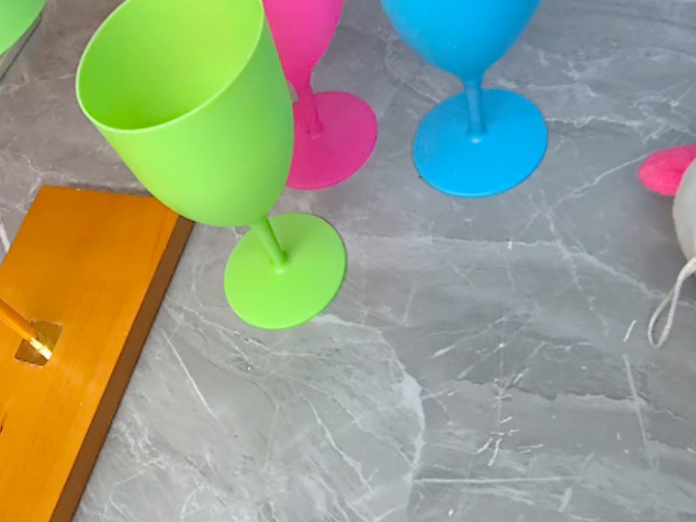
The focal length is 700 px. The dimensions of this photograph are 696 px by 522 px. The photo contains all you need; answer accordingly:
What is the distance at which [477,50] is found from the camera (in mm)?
336

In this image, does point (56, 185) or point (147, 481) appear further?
point (56, 185)

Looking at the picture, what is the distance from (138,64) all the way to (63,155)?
0.234m

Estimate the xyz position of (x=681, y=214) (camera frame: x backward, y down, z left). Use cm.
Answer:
(-33.2, -1.8, -14.0)

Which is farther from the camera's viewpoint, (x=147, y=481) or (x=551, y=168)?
(x=551, y=168)

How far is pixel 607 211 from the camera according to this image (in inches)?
15.47

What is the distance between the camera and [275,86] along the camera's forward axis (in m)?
0.285

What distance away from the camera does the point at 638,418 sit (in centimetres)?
33.6

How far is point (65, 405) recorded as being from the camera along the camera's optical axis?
37.3cm

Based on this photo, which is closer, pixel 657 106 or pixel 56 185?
pixel 657 106

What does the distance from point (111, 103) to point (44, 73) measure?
0.322 meters

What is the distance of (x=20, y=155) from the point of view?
1.701 ft

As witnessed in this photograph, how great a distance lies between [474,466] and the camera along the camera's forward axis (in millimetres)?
337

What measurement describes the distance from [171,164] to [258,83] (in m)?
0.045

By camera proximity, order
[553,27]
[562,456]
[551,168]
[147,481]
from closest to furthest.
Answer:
[562,456]
[147,481]
[551,168]
[553,27]

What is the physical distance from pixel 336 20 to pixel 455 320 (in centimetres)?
15.7

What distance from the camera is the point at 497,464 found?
0.337 m

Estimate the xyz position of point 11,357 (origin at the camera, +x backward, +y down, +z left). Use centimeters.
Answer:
(-39.7, 5.5, 20.8)

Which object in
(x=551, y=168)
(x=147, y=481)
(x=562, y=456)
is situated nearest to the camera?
(x=562, y=456)

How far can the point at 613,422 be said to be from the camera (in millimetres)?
337

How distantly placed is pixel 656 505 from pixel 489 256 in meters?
0.136

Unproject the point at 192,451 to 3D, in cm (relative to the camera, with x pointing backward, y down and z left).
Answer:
(-36.7, 9.8, 8.7)

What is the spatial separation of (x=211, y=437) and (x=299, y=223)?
0.132 metres
